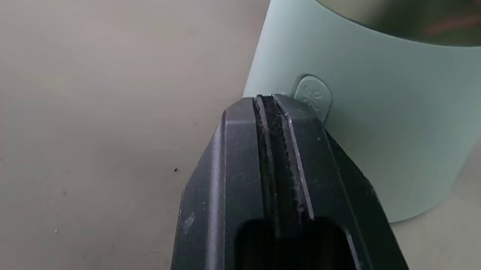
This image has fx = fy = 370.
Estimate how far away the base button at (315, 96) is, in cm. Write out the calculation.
True size ≈ 1.0 cm
Opposite edges: (299, 82), (330, 108)
Size in the image = √((330 - 299)² + (108 - 82)²) = 40 px
Depth = focal length × true size / size in the image = 370 × 1.0 / 40 = 9.2 cm
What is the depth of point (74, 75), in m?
0.145
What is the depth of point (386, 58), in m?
0.082
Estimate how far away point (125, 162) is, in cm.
11.6
